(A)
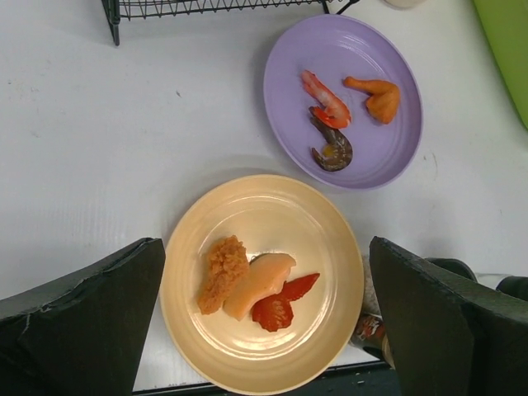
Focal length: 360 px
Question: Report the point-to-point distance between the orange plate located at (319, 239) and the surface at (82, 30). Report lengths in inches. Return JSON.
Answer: {"answer_in": 11.9}

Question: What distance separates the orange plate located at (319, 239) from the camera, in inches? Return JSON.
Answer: {"answer_in": 14.5}

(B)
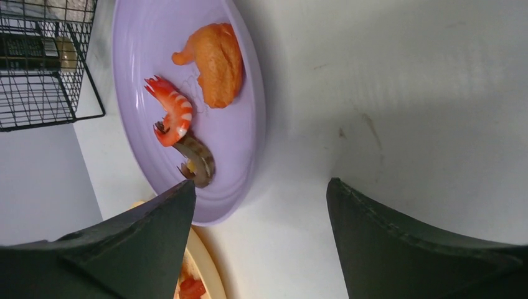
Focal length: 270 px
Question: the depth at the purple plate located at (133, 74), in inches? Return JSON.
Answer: {"answer_in": 10.2}

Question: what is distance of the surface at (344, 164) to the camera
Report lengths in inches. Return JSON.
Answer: {"answer_in": 5.7}

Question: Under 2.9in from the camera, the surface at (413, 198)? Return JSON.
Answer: {"answer": false}

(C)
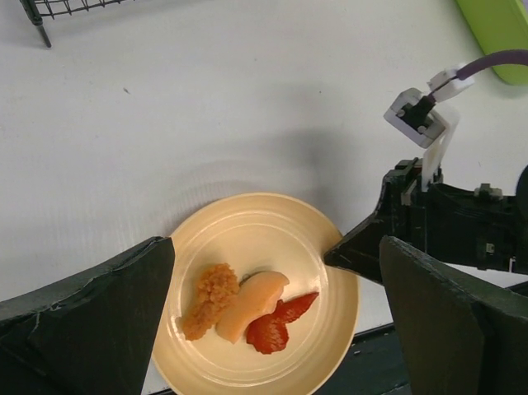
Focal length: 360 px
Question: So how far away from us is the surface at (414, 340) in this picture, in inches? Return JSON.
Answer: {"answer_in": 4.3}

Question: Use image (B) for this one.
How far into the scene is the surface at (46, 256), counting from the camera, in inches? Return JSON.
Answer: {"answer_in": 1.8}

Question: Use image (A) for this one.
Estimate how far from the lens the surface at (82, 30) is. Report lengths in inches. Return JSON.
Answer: {"answer_in": 13.0}

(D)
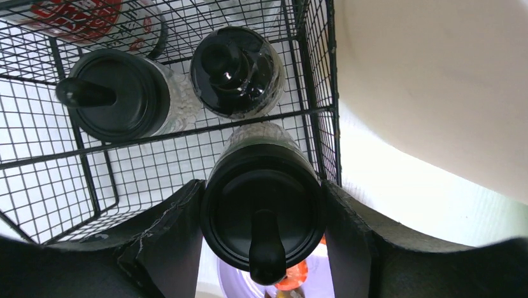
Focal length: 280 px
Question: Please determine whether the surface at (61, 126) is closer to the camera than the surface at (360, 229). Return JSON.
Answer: {"answer": false}

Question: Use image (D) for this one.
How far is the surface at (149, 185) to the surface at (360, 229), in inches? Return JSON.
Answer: {"answer_in": 12.2}

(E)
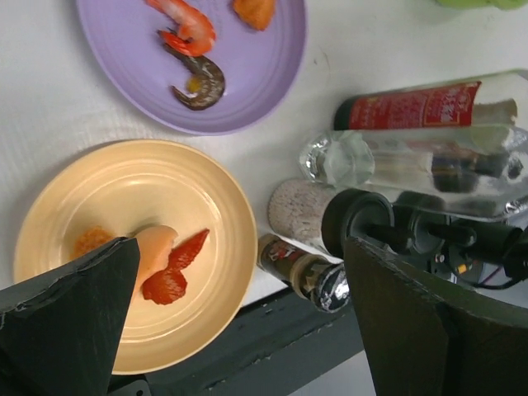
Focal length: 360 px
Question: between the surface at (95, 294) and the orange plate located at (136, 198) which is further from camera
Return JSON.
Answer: {"answer": "orange plate located at (136, 198)"}

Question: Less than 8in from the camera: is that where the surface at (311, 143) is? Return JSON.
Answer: {"answer": false}

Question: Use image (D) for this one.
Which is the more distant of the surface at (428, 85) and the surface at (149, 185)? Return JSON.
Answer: {"answer": "surface at (149, 185)"}

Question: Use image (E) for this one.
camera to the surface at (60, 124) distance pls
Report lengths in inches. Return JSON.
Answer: {"answer_in": 10.5}

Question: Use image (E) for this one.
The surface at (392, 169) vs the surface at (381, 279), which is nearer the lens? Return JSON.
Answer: {"answer": "surface at (381, 279)"}

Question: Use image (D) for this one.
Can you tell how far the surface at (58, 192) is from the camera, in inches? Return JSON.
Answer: {"answer_in": 13.8}

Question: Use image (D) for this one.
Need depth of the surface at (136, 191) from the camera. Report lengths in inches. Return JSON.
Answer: {"answer_in": 13.5}

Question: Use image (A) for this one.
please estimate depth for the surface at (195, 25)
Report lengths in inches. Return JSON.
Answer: {"answer_in": 14.5}

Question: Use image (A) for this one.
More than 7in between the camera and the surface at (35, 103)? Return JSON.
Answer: {"answer": true}

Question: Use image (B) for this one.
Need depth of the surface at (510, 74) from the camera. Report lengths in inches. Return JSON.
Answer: {"answer_in": 3.6}

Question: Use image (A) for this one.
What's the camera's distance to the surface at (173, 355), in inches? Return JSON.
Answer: {"answer_in": 12.4}

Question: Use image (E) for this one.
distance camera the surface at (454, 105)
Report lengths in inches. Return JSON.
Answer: {"answer_in": 11.2}

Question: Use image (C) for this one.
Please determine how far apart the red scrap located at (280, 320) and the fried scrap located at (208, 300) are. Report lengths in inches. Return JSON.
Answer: {"answer_in": 2.7}

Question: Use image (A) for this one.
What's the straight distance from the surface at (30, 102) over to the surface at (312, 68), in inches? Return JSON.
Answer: {"answer_in": 10.9}

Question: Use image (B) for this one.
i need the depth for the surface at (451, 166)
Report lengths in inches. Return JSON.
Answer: {"answer_in": 4.4}

